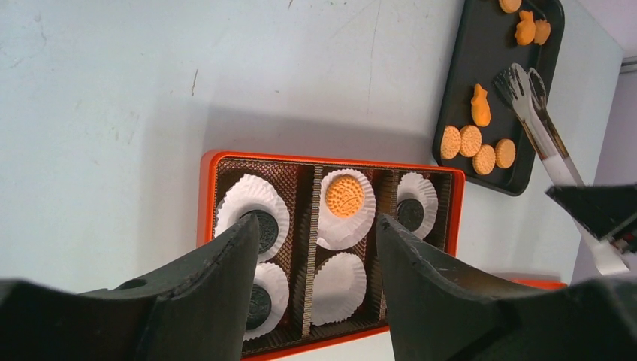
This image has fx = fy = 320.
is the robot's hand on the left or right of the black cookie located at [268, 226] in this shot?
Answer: Right
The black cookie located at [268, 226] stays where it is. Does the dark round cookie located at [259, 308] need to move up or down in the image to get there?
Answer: Up
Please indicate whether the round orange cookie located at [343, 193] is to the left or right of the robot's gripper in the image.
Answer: Right
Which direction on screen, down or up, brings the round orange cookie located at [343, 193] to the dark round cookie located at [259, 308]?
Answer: Down
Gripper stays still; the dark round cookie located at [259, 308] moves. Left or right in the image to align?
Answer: Right
